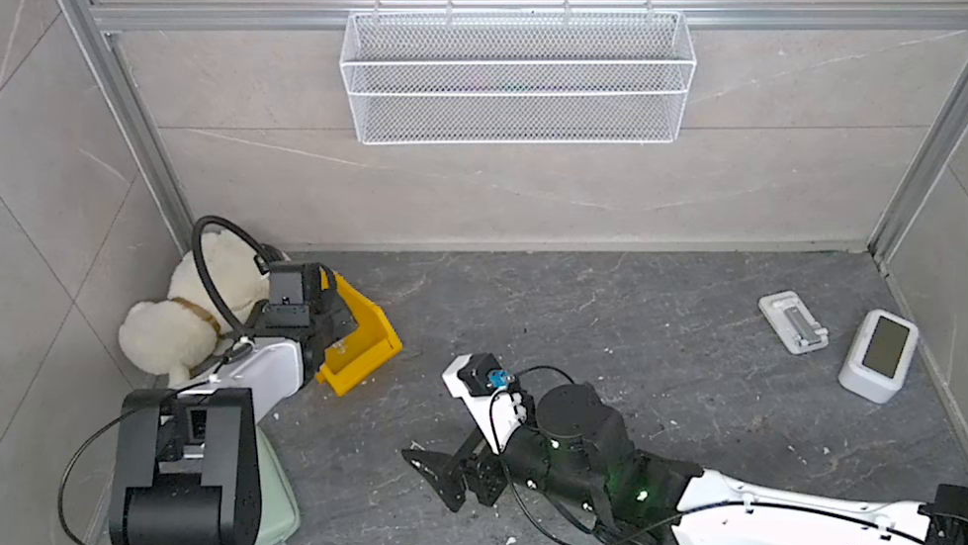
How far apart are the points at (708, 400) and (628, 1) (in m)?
0.558
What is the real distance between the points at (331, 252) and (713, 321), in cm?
64.5
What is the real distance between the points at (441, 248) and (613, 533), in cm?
74.0
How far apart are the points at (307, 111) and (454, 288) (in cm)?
35.3
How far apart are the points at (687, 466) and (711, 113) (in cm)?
63.4
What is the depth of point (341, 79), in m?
0.877
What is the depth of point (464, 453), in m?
0.669
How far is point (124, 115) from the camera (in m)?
1.024
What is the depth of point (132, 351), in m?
1.016
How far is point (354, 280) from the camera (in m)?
1.194
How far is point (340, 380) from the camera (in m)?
1.025
